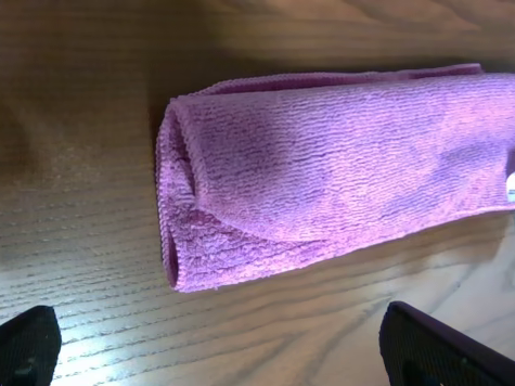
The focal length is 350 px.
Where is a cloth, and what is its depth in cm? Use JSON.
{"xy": [317, 163], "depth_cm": 14.9}
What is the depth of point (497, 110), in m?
0.212
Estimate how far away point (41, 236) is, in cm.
14.4
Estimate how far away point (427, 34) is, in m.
0.224
